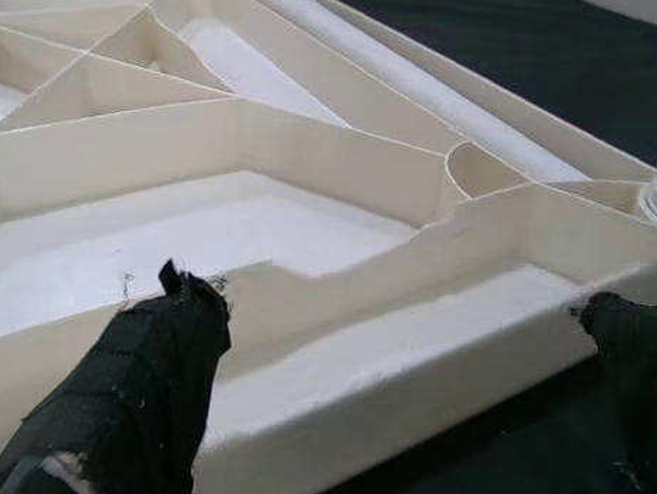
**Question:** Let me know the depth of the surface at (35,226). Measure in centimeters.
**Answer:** 23.1 centimeters.

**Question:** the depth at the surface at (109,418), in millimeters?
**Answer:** 63 millimeters.

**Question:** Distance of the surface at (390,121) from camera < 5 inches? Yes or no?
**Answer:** No.

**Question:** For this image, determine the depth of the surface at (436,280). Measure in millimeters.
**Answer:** 211 millimeters.

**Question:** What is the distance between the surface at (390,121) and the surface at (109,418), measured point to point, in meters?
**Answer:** 0.249 meters.

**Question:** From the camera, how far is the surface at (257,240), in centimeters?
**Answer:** 22.6 centimeters.

